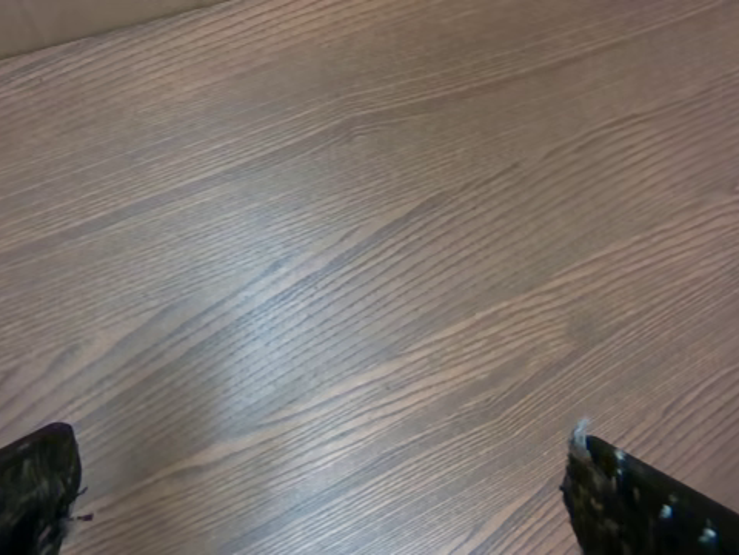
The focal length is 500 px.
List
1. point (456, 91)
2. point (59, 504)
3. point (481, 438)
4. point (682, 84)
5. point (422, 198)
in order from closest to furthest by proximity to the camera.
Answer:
point (59, 504), point (481, 438), point (422, 198), point (456, 91), point (682, 84)

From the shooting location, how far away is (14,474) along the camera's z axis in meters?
0.071

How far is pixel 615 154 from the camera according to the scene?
568mm

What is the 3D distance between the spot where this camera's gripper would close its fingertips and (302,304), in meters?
0.348

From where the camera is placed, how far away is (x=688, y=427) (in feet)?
1.720

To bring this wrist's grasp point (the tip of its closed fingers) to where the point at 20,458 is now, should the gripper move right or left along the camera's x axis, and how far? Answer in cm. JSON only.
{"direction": "left", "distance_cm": 4.6}

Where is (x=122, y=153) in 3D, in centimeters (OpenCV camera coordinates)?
(-21.6, -10.8, 42.0)

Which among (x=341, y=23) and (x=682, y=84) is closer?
(x=341, y=23)

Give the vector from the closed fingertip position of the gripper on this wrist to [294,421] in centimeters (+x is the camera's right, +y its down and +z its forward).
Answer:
(-5.5, 8.7, 32.3)

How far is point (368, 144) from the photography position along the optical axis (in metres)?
0.487

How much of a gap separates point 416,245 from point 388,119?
13.0cm

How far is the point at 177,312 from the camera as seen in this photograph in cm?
40.8

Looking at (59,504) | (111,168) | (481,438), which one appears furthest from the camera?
(481,438)

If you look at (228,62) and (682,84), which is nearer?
(228,62)

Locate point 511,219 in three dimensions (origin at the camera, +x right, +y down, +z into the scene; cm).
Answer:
(14.2, -5.8, 51.5)

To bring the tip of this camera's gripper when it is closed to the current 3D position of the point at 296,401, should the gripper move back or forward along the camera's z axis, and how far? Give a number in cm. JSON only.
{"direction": "forward", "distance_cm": 32.7}

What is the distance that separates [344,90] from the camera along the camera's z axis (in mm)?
492

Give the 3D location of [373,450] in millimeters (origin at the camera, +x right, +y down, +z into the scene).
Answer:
(3, 149, 432)

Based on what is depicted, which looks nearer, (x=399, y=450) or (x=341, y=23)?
(x=399, y=450)

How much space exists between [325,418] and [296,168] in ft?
0.742

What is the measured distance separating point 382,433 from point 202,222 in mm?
242

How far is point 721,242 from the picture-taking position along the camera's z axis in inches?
22.97

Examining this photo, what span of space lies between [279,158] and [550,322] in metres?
0.306

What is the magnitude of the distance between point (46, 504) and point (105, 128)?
1.373ft

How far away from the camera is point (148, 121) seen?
43.2cm

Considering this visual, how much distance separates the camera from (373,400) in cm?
44.0

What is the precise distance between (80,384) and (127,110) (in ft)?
0.787
